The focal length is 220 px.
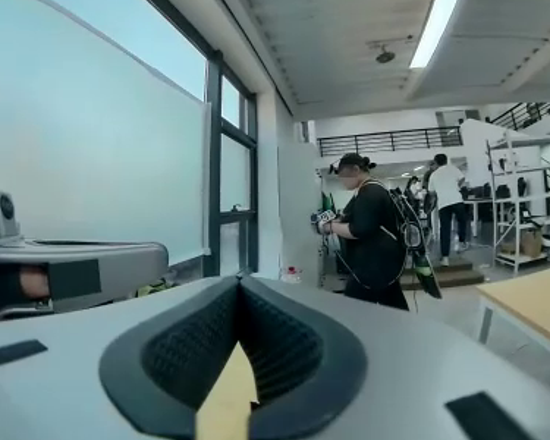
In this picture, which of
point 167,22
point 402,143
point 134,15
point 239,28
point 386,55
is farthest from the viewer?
point 402,143

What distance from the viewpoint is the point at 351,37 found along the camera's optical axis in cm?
179.9

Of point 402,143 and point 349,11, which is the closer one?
point 349,11

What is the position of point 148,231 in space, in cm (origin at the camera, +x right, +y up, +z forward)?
(-71.7, -8.8, 116.7)

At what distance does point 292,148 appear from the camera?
2.47 meters

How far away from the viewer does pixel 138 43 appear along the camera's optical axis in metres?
0.90

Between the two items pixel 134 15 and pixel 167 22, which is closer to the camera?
pixel 134 15

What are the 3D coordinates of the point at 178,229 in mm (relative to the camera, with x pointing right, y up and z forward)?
(-643, -82, 1416)

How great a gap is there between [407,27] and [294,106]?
207.5 centimetres

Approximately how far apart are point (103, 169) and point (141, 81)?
0.59 metres

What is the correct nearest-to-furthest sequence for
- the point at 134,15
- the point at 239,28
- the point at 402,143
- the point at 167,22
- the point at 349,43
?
the point at 134,15, the point at 167,22, the point at 239,28, the point at 349,43, the point at 402,143

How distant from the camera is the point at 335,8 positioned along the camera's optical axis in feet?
4.58

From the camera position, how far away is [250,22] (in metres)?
1.40

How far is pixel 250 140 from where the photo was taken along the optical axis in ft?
7.72

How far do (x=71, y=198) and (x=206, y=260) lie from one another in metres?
1.12

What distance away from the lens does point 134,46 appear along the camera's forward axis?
2.861ft

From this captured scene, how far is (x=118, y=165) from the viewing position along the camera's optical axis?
92.0 cm

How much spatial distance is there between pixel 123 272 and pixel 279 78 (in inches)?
114.49

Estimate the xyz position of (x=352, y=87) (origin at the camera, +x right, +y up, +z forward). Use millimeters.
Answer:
(1242, 1930, 2905)

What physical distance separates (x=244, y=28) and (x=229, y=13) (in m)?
0.23

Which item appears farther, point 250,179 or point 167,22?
point 250,179

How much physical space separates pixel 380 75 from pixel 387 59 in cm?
105.5

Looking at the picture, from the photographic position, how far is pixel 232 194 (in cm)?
211.6
